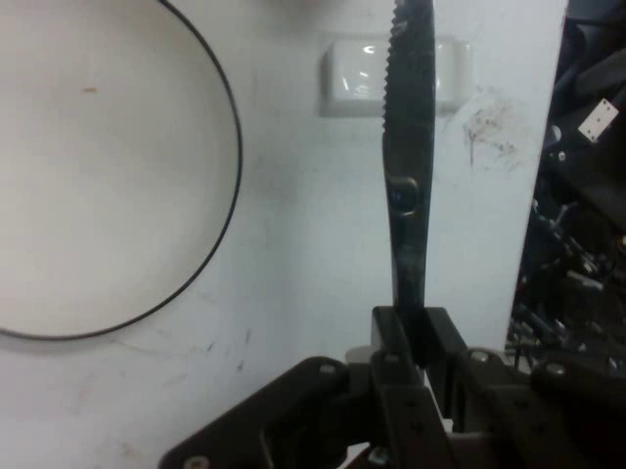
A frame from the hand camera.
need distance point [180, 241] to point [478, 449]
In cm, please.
22.8 centimetres
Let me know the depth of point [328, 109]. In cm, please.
31.4 centimetres
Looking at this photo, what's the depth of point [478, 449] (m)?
0.105 metres
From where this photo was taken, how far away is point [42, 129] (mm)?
301 millimetres
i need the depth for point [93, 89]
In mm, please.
302 millimetres
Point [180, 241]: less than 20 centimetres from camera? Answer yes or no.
no
